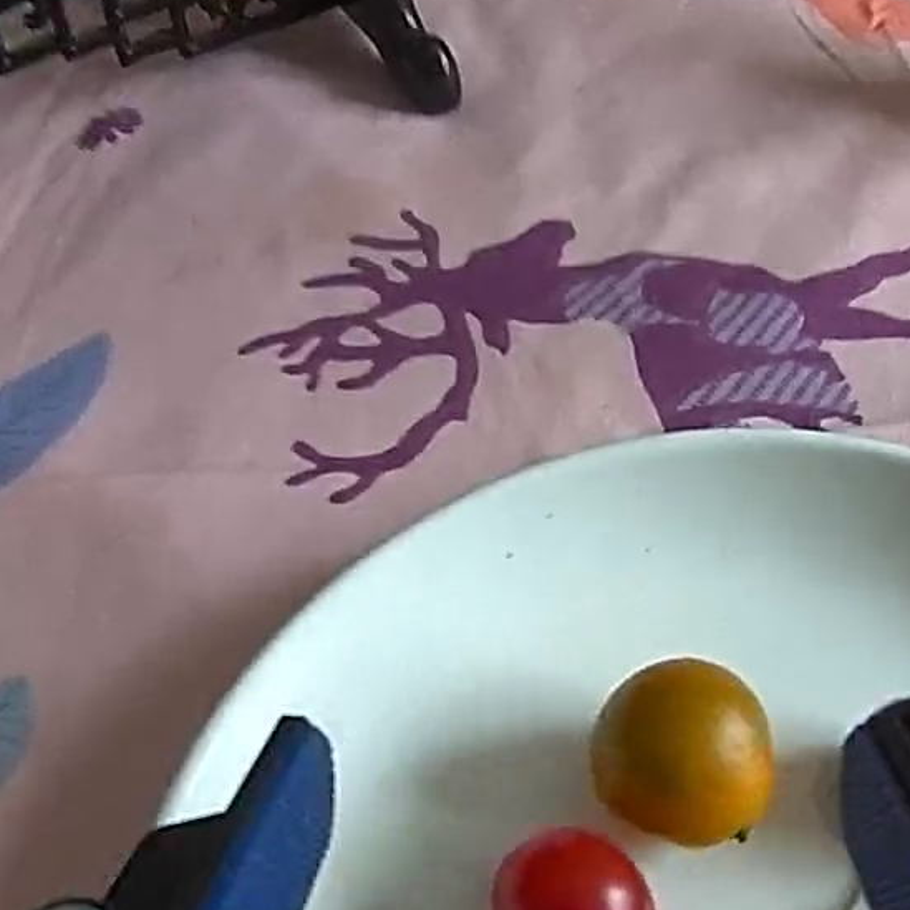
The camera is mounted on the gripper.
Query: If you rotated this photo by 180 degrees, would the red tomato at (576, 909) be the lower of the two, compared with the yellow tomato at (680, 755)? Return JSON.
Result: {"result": "no"}
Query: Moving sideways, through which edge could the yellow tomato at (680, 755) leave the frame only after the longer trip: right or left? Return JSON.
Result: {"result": "left"}
